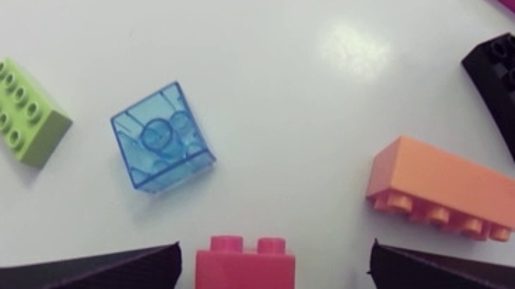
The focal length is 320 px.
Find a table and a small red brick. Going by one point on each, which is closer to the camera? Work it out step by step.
Table: pixel (302, 65), depth ≈ 14.1 cm
Small red brick: pixel (246, 275), depth ≈ 9.5 cm
Compare the depths: 9.5 < 14.1
Closer: small red brick
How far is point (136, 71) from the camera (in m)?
0.143
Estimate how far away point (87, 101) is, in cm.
14.1
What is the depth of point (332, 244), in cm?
12.7
